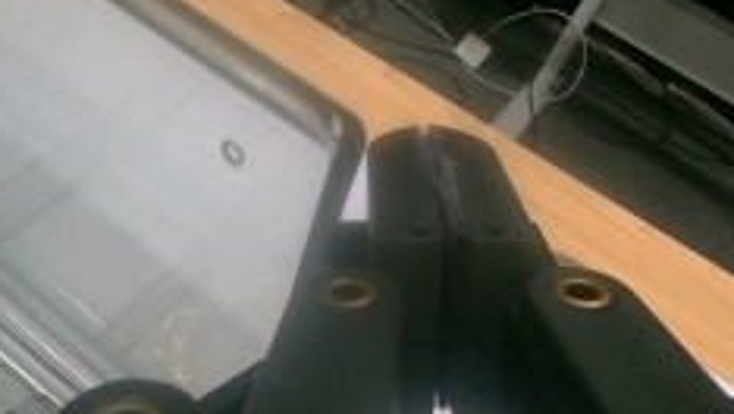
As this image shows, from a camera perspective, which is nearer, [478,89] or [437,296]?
[437,296]

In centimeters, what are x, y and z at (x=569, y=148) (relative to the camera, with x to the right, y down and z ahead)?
(46.6, -13.4, 156.3)

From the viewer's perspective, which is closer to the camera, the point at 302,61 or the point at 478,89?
the point at 302,61

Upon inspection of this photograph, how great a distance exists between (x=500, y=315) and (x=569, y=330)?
15 mm

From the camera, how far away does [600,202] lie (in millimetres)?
375

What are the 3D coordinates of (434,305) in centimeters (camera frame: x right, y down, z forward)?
(0.8, 1.2, 8.2)

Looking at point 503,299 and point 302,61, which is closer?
point 503,299

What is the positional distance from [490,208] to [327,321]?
0.028m

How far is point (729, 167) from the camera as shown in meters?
1.714

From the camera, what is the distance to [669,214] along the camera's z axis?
4.954ft

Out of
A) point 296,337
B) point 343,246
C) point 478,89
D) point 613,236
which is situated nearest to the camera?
point 296,337

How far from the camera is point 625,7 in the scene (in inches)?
57.50

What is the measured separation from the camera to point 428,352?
0.270 feet

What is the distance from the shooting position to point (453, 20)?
1.735 m

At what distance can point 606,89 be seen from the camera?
1795 millimetres

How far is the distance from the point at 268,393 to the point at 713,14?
156.5 centimetres

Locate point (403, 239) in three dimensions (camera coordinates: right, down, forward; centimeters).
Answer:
(0.4, 0.4, 8.0)

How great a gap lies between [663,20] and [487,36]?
16.07 inches

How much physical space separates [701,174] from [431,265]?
1771 mm

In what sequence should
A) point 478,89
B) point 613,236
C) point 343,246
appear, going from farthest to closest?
point 478,89, point 613,236, point 343,246

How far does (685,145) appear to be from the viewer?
1.723m

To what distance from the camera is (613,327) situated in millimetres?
66
